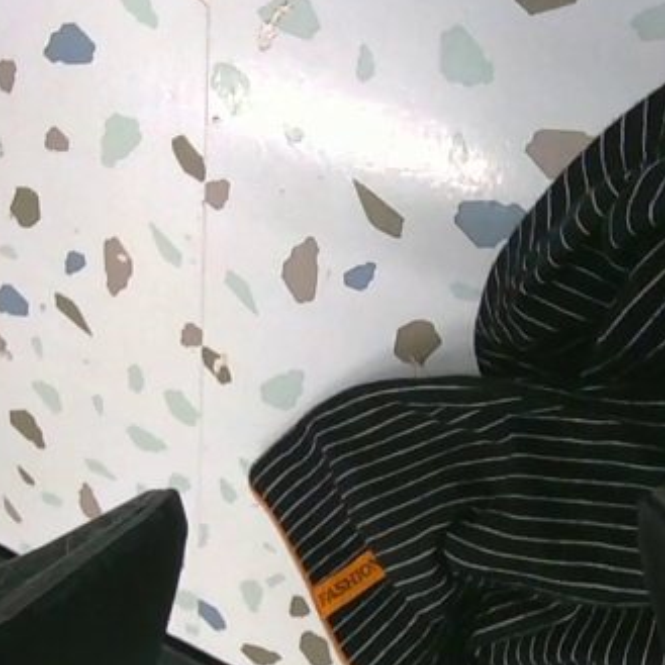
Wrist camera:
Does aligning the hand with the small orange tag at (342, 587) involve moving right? no
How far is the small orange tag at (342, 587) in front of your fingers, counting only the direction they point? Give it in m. approx. 0.031 metres
